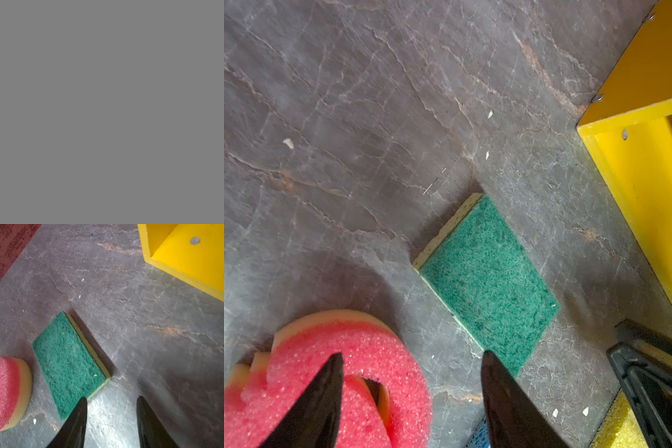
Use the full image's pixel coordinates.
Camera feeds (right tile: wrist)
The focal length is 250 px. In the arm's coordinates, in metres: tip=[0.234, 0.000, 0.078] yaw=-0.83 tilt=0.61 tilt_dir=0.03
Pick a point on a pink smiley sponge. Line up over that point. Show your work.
Pink smiley sponge: at (285, 380)
Spot straight below the gripper: (378, 327)
Error right in the picture ≈ -0.043 m
Error up in the picture ≈ -0.012 m
Picture right, in the arm's axes = (cos(yaw), sin(yaw)) = (cos(-0.83), sin(-0.83)) = (0.675, -0.738)
Picture up, in the arm's axes = (-sin(yaw), cos(yaw)) = (0.738, 0.675)
Move = error right × picture right + error up × picture up = -0.043 × (0.675, -0.738) + (-0.012) × (0.738, 0.675) = (-0.038, 0.024) m
New position = tip + move = (0.234, 0.000) + (-0.038, 0.024) = (0.196, 0.024) m
Distance to move = √((-0.038)² + 0.024²) = 0.045 m
Lined up already (within 0.02 m)? 0.045 ≥ 0.02, so no
